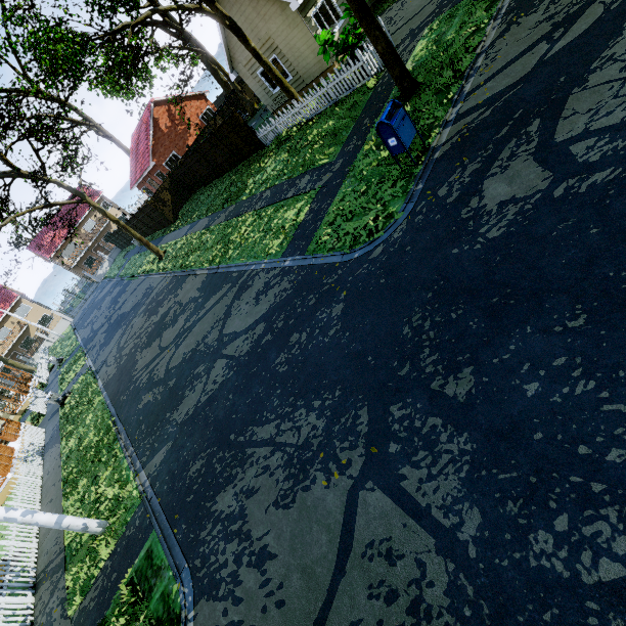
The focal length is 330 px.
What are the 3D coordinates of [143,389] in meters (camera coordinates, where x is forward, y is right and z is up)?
(12.00, -6.19, -2.78)

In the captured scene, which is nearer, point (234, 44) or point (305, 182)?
point (305, 182)

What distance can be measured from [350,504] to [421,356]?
7.41 feet

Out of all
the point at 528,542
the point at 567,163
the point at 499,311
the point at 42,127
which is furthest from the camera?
the point at 42,127

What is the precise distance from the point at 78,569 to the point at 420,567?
30.4 ft

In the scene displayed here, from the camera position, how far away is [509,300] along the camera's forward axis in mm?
4351

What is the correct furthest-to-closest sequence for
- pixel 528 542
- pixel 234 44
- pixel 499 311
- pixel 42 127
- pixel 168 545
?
pixel 42 127 → pixel 234 44 → pixel 168 545 → pixel 499 311 → pixel 528 542

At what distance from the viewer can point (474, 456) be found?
3.67 metres

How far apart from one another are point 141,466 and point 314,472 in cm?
637

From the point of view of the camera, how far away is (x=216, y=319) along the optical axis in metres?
10.8

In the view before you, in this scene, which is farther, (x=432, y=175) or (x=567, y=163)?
(x=432, y=175)

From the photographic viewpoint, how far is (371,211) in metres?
7.69

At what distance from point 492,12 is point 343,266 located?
838 cm

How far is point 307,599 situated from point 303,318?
480 centimetres

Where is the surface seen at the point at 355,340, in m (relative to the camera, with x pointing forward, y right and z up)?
(5.93, 0.77, -0.49)

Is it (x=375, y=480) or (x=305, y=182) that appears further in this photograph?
(x=305, y=182)

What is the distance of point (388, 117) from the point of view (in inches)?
279

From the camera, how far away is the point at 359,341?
19.2 ft

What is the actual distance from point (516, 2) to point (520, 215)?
782 centimetres

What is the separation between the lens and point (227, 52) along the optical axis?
731 inches

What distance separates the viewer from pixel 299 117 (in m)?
15.9

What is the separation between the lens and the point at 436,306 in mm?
5109

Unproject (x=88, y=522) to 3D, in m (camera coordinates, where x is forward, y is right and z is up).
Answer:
(8.01, -5.47, -5.09)
